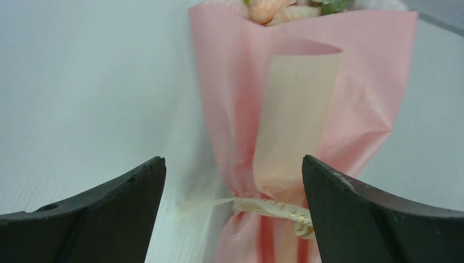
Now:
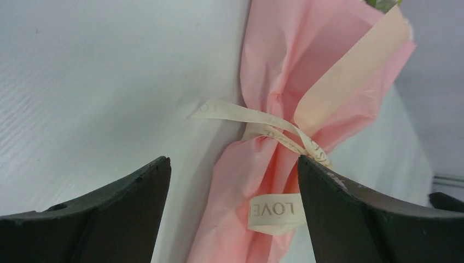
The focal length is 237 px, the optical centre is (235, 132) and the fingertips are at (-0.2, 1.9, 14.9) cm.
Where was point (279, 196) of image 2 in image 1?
out of view
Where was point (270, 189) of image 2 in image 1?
[273, 262]
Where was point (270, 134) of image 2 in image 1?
[245, 209]
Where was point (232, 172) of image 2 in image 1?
[223, 257]
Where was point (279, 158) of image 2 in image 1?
[272, 228]
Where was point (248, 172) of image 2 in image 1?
[233, 255]
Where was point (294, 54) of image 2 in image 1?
[240, 120]
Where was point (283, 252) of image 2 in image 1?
out of view
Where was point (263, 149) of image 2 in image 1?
[243, 227]
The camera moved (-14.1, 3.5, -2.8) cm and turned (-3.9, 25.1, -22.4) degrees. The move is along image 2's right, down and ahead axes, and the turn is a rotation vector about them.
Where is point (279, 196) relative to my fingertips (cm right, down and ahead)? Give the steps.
Same point in image 1: out of view, so can't triangulate
Depth ≈ 21.5 cm
Right of the camera = (x − centre x) × depth ÷ focal length = (279 − 235) × 21.5 ÷ 237 = 4.0 cm
Down from the camera = (y − centre y) × depth ÷ focal length = (196 − 132) × 21.5 ÷ 237 = 5.8 cm
From the fingertips = (right, down, depth) − fingertips = (4.0, 5.8, 21.5) − (-0.2, 1.9, 14.9) = (4.2, 3.9, 6.6) cm
Between the fingers? no
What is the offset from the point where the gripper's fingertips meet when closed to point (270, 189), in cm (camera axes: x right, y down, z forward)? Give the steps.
Same point in image 1: (273, 262)
Lens distortion: small
Without the rotation = (273, 262) rotated by (3.9, -25.1, 22.4) degrees = (118, 234)
Disparity in x = 118 − 270 = -152 px
Pixels from centre = 118 − 235 = -117 px
Depth = (focal length × move right − pixels from centre × move ahead) ÷ disparity = (237 × (-14.1) − (-117) × (-2.8)) ÷ (-152) = (-3341.7 − 327.6) ÷ (-152) = -3669.3 ÷ (-152) = 24.1 cm
Right of the camera = (x − centre x) × depth ÷ focal length = (270 − 235) × 24.1 ÷ 237 = 3.6 cm
Down from the camera = (y − centre y) × depth ÷ focal length = (189 − 132) × 24.1 ÷ 237 = 5.8 cm
From the fingertips = (right, down, depth) − fingertips = (3.6, 5.8, 24.1) − (-0.2, 1.9, 14.9) = (3.8, 3.9, 9.2) cm
Between the fingers? no
